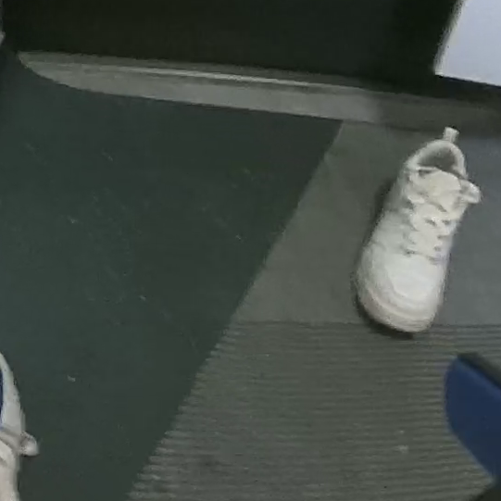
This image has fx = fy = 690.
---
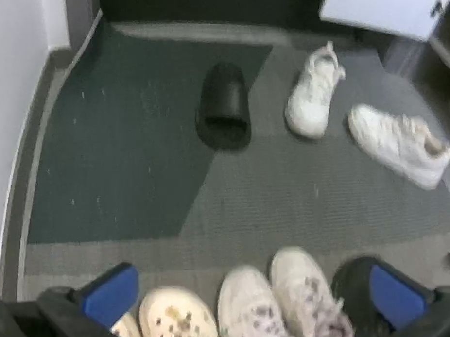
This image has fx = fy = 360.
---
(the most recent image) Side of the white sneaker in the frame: right.
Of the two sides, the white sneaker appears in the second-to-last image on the right.
